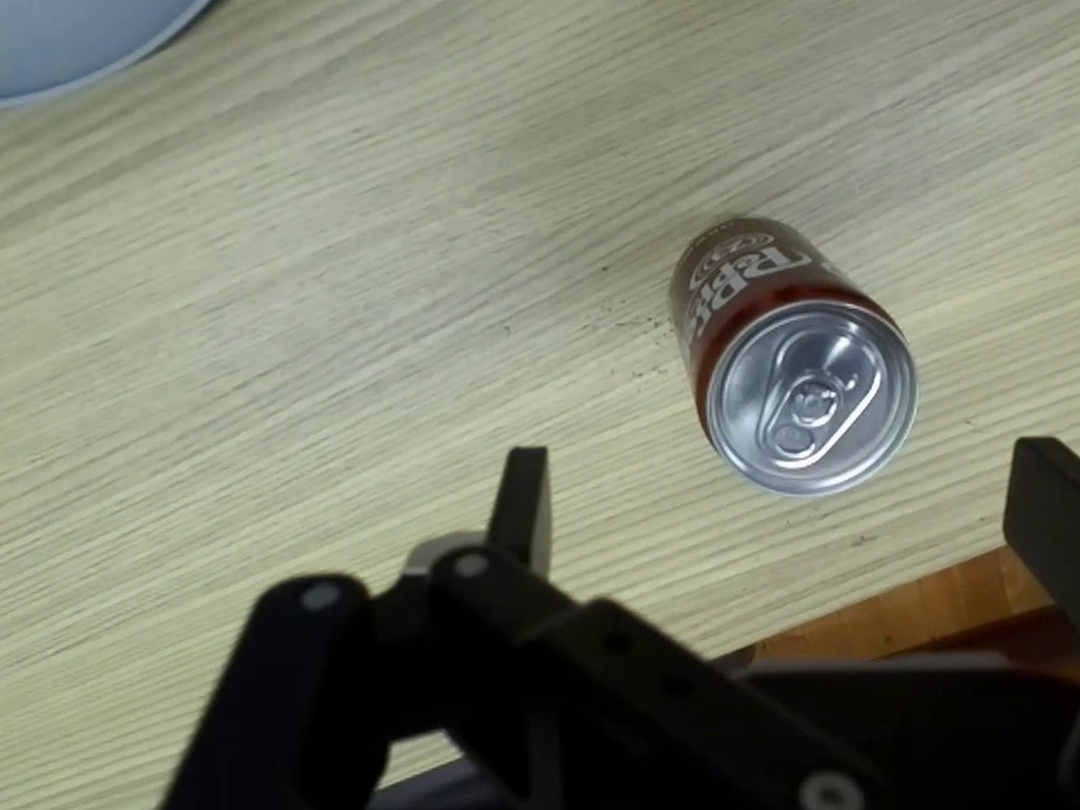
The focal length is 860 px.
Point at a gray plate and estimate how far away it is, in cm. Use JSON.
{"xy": [15, 28], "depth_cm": 27.6}
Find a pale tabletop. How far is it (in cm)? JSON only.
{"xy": [332, 321], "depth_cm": 32.0}
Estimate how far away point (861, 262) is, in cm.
31.3
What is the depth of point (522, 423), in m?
0.336
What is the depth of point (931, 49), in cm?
28.7
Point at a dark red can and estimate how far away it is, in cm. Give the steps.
Pixel: (768, 309)
Endpoints: (709, 441), (851, 283)
Apparent size = sqrt((851 - 709)^2 + (441 - 283)^2) = 212 px
True size ≈ 5.3 cm
Distance from the camera = focal length * true size / apparent size = 860 * 5.3 / 212 = 21.5 cm
